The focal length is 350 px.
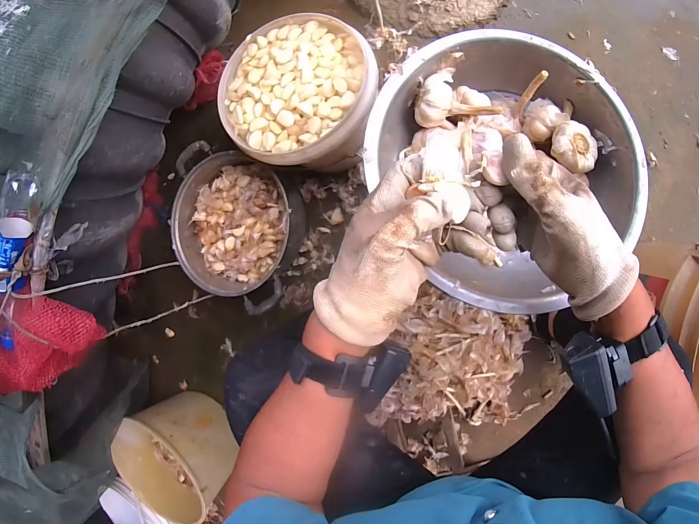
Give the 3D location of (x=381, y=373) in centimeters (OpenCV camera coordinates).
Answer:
(2.7, 9.8, 29.7)

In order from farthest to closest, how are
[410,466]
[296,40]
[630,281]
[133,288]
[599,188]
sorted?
1. [133,288]
2. [296,40]
3. [410,466]
4. [599,188]
5. [630,281]

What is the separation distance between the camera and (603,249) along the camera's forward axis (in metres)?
0.186

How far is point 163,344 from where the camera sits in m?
0.898

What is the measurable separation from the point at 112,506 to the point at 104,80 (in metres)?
1.094

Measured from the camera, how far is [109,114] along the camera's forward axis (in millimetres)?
365

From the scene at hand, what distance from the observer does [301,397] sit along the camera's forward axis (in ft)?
0.858

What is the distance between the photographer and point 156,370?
2.986 feet

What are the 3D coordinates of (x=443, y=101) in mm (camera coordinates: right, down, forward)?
(101, -177, 347)

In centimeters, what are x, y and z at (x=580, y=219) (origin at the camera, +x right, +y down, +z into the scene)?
(14.8, -3.0, 19.0)

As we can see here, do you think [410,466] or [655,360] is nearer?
[655,360]

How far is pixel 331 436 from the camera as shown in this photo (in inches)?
10.64

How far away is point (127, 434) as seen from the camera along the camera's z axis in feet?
2.401

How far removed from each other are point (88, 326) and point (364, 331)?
0.347 meters

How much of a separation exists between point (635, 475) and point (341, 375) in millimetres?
291

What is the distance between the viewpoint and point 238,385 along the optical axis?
31.5 cm

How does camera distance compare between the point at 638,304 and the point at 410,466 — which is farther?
the point at 410,466

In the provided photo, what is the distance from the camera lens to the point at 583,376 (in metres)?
0.197

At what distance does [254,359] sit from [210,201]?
48.9 centimetres

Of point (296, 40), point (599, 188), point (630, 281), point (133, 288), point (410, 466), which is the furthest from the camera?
point (133, 288)

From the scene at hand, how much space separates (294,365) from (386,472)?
0.703 ft

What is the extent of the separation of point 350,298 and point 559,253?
0.150 meters

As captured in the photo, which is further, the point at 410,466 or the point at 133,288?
the point at 133,288
